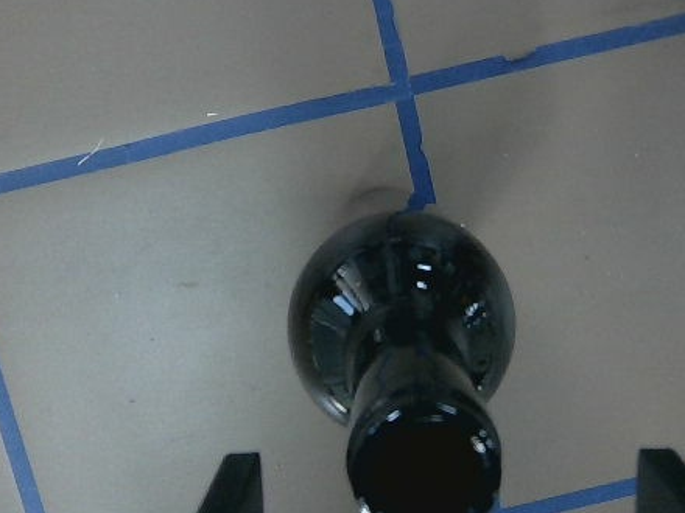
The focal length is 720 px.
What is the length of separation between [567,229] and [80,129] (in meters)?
0.254

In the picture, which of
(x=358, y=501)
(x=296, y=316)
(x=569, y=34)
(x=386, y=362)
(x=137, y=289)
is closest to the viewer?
(x=358, y=501)

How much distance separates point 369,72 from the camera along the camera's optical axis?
0.359 metres

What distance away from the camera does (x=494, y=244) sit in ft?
1.220

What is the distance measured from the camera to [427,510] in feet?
0.441

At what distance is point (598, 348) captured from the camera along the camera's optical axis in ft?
1.247

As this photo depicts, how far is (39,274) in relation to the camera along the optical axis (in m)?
0.384

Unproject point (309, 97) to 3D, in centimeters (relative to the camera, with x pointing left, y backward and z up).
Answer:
(1.7, -36.2, 8.1)

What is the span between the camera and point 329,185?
0.370 m

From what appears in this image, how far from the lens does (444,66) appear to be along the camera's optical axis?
14.04 inches

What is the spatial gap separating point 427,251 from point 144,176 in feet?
0.670

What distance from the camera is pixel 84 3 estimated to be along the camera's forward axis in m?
0.358

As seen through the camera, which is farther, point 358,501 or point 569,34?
point 569,34

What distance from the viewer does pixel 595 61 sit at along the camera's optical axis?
0.353 meters

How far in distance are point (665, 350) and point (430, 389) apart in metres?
0.289

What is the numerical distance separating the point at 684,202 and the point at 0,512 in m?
0.400

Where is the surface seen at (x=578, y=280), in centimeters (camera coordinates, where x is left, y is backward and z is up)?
(-12.4, -37.4, -1.3)

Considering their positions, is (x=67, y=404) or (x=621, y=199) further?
(x=67, y=404)

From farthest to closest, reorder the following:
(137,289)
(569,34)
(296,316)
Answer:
(137,289) → (569,34) → (296,316)

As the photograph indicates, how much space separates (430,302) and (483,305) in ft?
0.066

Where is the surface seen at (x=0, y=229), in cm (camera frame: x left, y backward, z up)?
(17.4, -38.1, 1.4)

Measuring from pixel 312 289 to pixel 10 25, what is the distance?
0.245 metres

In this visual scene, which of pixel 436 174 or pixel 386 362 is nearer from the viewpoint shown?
pixel 386 362
